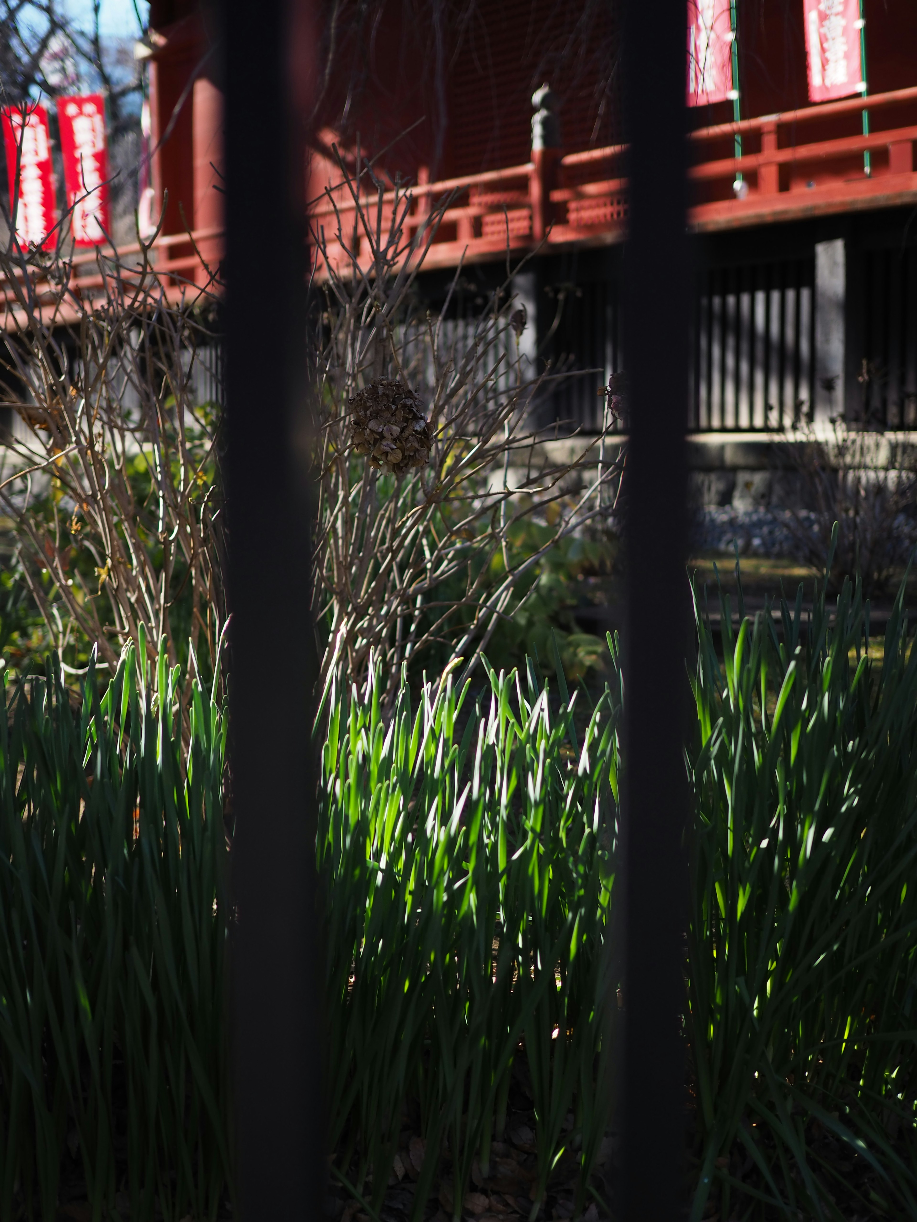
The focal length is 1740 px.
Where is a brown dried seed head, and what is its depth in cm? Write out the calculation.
Pixel: (390, 425)
Edges: (370, 383), (410, 468)
Span in pixels = sqrt((410 - 370)^2 + (468 - 383)^2) = 94 px
Actual span: about 11.3 cm
Distance from the camera = focal length * actual span / span in pixels = 1740 * 11.3 / 94 = 209.2 cm
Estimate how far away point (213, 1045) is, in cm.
170.5
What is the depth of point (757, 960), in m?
1.766
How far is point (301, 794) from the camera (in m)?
1.359
